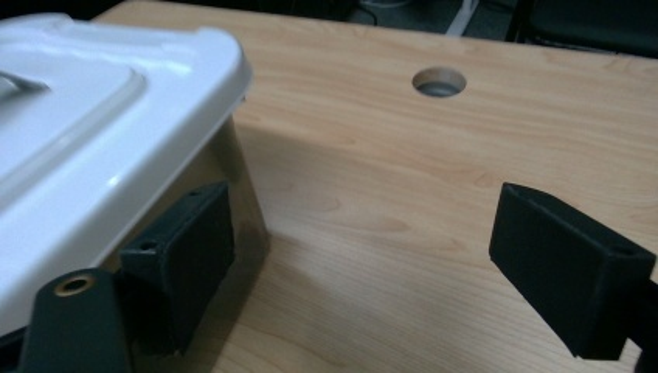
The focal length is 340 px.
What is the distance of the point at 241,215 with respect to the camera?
19.2 cm

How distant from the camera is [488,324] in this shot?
0.183 metres

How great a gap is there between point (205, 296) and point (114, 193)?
0.134ft

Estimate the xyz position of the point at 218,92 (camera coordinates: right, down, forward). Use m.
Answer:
(-0.039, -0.033, 0.120)

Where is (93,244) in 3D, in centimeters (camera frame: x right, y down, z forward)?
(-6.3, 1.6, 9.0)

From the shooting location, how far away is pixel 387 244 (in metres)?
0.221

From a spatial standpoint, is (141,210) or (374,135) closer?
(141,210)

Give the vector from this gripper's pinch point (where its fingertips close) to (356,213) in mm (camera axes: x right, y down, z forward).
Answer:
(11, 13, 127)

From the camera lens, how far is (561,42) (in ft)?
2.317

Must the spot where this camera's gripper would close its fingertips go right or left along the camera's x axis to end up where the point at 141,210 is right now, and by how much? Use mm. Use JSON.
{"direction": "left", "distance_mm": 64}

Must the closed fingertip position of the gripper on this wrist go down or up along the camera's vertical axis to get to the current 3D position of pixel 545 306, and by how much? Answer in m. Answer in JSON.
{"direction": "down", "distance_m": 0.021}

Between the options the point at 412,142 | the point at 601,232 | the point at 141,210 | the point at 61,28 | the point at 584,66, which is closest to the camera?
the point at 601,232

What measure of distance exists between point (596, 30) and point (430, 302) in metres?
0.779

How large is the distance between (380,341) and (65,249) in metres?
0.155

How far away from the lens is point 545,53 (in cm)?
32.9

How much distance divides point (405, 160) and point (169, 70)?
0.180m

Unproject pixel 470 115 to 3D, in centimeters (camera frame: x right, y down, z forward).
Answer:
(12.1, -6.0, 28.7)

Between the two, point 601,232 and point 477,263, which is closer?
point 601,232

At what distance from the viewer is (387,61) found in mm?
354

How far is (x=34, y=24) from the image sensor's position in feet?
0.584

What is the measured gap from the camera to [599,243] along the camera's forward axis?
0.214 feet

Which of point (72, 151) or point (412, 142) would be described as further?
point (412, 142)

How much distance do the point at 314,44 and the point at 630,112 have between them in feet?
1.011

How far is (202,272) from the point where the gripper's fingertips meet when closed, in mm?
53

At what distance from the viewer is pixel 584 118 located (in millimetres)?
268

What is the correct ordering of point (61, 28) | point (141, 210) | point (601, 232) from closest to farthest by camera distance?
1. point (601, 232)
2. point (141, 210)
3. point (61, 28)

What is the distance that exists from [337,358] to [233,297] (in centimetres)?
7.5
